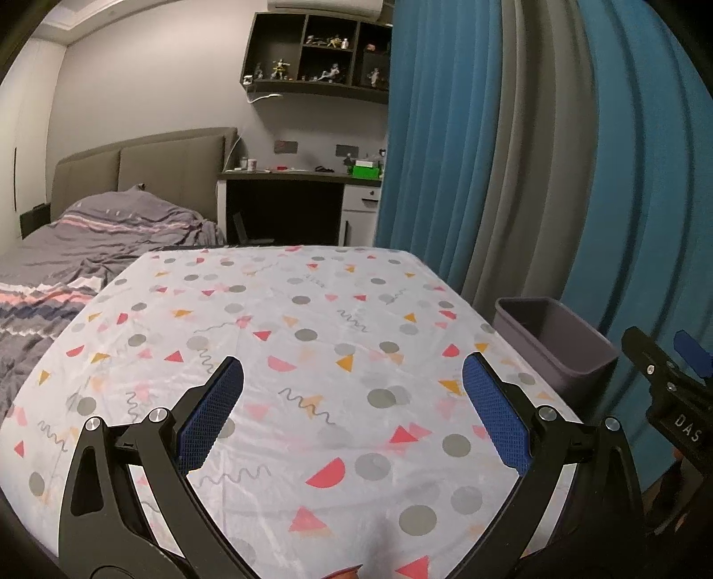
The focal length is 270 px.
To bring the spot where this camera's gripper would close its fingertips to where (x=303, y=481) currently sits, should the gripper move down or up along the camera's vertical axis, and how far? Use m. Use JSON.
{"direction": "down", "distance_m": 0.135}

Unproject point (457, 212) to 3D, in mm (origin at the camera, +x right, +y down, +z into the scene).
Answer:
(322, -219, 771)

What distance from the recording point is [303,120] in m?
1.714

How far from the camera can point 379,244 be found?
1.506 m

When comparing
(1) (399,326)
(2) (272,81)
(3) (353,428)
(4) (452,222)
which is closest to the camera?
(3) (353,428)

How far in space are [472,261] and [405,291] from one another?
30.1 centimetres

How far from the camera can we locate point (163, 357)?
0.286m

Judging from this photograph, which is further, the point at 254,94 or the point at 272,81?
the point at 254,94

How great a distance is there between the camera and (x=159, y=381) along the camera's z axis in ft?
0.815

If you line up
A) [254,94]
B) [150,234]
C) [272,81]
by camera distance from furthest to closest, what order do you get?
[254,94] → [272,81] → [150,234]

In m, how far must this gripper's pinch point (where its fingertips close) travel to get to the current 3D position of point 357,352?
0.239

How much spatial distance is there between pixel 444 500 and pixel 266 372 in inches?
9.54

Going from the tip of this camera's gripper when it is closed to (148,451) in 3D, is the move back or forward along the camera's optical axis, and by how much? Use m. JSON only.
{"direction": "back", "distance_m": 0.084}

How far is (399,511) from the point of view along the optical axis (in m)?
0.165

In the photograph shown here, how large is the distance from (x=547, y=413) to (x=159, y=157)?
2110mm

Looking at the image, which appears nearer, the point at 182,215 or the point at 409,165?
the point at 409,165

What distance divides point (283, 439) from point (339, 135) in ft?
6.699

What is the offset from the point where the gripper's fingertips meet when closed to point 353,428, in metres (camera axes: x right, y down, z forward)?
(0.001, 0.111, 0.118)

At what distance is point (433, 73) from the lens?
2.795 ft

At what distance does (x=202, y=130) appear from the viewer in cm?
149.8

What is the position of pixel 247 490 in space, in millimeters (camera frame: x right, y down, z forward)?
(-88, 173, 166)

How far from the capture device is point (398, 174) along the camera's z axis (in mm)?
1277

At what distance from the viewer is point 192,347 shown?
1.043 feet

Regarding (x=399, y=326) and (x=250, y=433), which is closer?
(x=250, y=433)

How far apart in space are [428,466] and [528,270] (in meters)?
0.558

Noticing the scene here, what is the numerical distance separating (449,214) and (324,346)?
679 millimetres

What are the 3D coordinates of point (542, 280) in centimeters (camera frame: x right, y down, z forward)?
(45.1, -0.8, 53.4)
